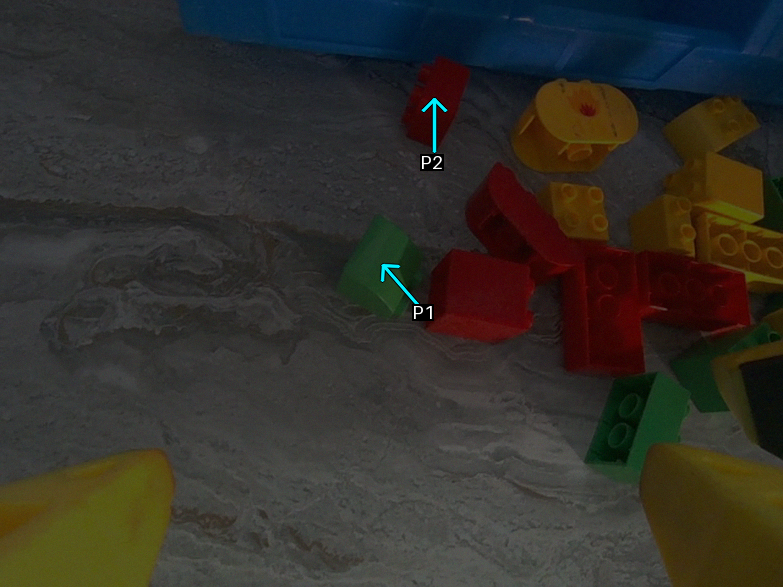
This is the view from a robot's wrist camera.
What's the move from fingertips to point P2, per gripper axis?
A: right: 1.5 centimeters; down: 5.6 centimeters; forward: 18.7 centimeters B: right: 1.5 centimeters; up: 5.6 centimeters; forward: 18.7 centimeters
B
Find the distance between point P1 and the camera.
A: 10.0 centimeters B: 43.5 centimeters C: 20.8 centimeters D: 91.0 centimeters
C
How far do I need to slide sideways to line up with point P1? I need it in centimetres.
left: 0.9 centimeters
